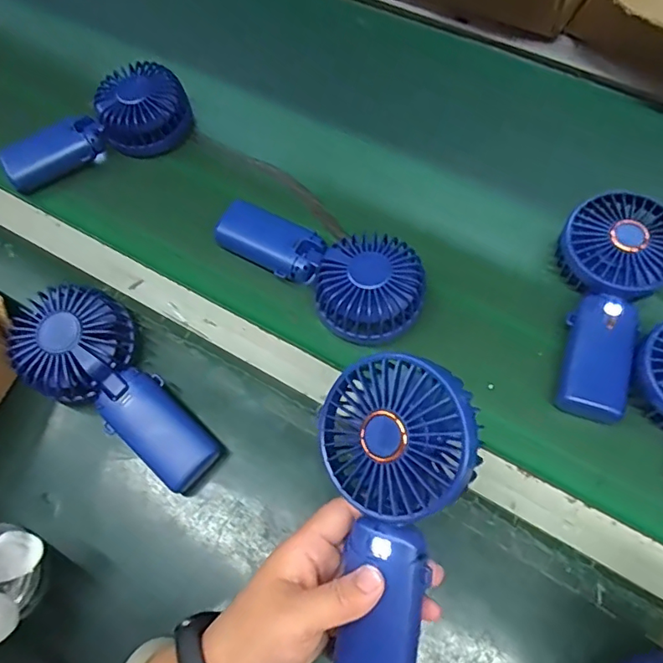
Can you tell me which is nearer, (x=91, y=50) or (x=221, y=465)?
(x=221, y=465)

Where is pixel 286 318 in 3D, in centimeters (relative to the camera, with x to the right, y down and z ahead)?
(-6.6, -1.9, 76.5)

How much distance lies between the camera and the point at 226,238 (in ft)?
1.462

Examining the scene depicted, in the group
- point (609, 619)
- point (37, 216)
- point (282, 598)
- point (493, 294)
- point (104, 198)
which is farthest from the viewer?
point (493, 294)

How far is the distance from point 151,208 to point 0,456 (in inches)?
12.28

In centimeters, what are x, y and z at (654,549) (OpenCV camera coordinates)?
(21.3, 14.5, 36.0)

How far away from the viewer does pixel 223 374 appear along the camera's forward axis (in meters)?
0.404

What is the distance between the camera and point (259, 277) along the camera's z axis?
0.711m

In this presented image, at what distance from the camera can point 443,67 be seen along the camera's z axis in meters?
0.639

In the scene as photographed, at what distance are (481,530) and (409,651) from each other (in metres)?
0.108

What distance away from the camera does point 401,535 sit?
0.937 ft

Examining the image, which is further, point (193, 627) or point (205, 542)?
point (205, 542)

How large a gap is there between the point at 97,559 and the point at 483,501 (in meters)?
0.273

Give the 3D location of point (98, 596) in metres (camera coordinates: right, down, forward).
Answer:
(-0.161, 0.183, 0.351)

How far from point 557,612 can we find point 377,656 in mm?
142

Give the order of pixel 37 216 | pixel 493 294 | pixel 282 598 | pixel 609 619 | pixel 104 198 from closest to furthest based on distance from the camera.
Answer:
pixel 282 598
pixel 609 619
pixel 37 216
pixel 104 198
pixel 493 294

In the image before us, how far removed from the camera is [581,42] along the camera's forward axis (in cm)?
56.7

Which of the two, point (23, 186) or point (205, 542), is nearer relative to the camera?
point (205, 542)

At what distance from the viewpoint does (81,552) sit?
358 mm

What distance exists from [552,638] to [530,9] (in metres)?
0.551

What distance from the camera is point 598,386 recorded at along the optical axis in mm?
397

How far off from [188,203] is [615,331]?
44.6 centimetres

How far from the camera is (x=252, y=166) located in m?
0.518
